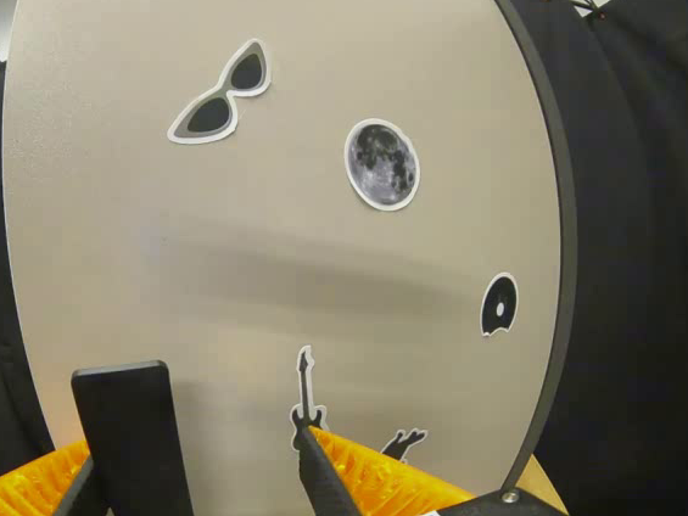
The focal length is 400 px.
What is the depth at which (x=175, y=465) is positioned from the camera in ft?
0.35

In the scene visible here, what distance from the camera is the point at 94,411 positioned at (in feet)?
0.31

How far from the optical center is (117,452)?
0.10 m

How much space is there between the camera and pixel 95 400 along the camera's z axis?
9.5 centimetres
